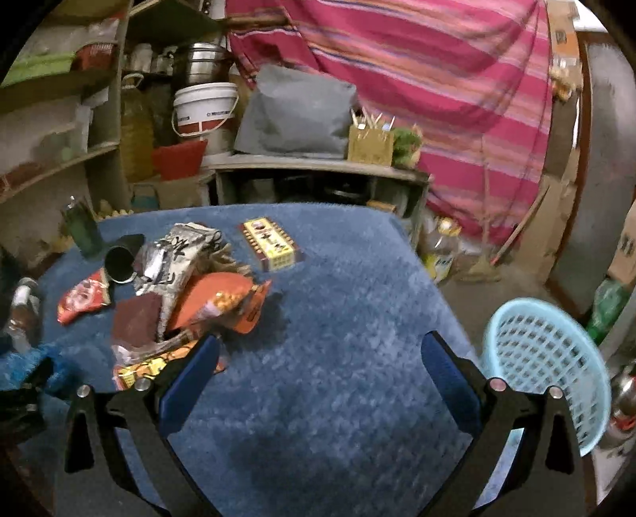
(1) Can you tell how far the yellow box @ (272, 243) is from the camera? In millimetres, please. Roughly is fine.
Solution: 346 mm
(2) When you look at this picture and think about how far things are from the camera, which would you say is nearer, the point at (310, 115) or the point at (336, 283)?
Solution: the point at (336, 283)
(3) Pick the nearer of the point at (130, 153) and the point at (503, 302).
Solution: the point at (130, 153)
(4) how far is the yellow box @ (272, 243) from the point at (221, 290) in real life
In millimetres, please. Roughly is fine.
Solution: 173 mm
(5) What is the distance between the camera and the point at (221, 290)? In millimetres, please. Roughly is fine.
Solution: 180 mm
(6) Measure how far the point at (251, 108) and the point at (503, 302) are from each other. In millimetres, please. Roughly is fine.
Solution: 1547 mm
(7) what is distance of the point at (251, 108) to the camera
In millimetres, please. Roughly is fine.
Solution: 833 mm
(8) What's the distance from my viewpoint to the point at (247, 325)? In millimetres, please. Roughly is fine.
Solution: 199 mm
